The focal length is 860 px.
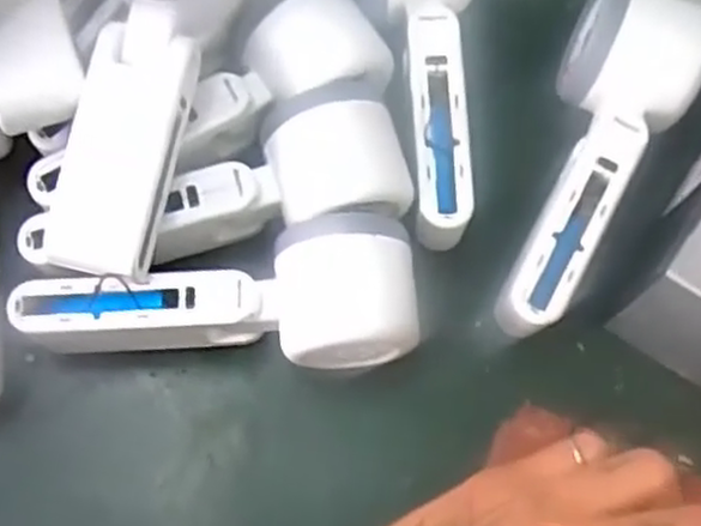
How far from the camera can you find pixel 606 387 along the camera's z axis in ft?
1.278

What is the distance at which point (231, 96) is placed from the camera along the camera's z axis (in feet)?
1.240

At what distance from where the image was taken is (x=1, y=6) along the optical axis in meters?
0.356

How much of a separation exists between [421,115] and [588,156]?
2.89 inches

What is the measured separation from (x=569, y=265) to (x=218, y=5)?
0.613 ft

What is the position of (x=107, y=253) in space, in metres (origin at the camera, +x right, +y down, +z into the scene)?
(-0.097, -0.003, 0.340)

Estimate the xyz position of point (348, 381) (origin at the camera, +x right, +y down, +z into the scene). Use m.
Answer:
(-0.001, 0.054, 0.384)

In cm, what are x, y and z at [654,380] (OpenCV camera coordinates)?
(13.5, 5.3, 38.7)

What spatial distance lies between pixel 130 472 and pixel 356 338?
0.380 feet

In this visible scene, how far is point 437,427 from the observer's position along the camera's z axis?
0.388 meters

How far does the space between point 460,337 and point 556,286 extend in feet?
0.172

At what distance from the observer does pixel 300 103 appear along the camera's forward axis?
376 mm

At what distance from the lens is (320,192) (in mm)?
369

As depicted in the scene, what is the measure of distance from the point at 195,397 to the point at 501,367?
5.45 inches

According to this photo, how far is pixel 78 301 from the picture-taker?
35.0cm

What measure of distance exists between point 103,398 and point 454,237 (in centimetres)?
17.4

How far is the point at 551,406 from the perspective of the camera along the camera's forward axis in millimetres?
391

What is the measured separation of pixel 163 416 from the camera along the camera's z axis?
372 mm
